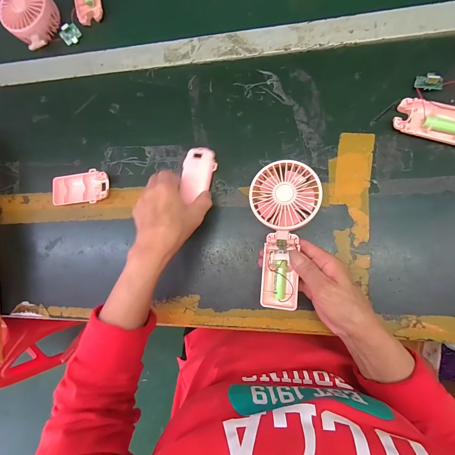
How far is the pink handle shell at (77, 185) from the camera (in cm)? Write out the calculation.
Endpoints: (52, 188), (109, 185)
Real size ≈ 9.1 cm
Size in pixels = √((109 - 52)² + (188 - 185)²) = 57 px
Focal length ≈ 260 px
Distance from the camera = focal length × real size / size in pixels = 260 × 9.1 / 57 = 41.5 cm
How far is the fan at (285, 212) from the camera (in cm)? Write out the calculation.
Endpoints: (296, 160), (262, 306)
Real size ≈ 19.1 cm
Size in pixels = √((296 - 262)² + (306 - 160)²) = 150 px
Distance from the camera = focal length × real size / size in pixels = 260 × 19.1 / 150 = 33.1 cm
